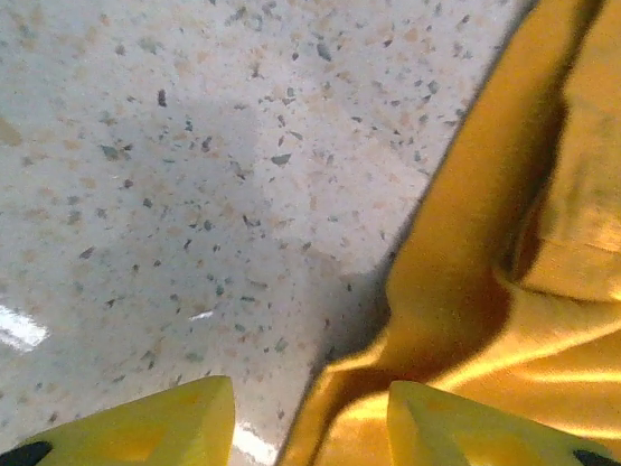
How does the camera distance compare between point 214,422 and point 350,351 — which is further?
point 350,351

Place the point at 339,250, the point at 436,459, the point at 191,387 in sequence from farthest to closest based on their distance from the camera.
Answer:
the point at 339,250 > the point at 191,387 > the point at 436,459

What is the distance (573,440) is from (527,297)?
52 millimetres

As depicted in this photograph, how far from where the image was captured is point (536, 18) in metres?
0.110

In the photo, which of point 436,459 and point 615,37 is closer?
point 436,459

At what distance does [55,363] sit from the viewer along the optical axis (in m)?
0.095

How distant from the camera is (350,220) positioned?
10.8 centimetres

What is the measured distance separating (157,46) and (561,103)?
0.322ft

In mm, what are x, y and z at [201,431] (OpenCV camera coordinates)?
(-18, 32, 69)

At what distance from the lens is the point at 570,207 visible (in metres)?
0.109

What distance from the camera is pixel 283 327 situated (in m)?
0.108

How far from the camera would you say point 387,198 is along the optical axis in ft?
0.358

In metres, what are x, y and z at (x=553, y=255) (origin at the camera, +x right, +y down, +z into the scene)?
(0.061, 0.006, 0.110)

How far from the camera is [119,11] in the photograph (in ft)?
0.285

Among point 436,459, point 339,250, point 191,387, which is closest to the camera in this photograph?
point 436,459

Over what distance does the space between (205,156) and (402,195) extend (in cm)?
4.9

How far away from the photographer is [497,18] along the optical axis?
0.355ft

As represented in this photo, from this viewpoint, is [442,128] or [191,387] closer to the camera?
[191,387]

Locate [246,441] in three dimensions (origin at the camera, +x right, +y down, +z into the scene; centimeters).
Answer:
(-1.7, 5.4, 11.1)

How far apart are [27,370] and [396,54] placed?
0.110m

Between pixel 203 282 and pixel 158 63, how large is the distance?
0.159 ft

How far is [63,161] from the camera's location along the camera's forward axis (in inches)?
3.50
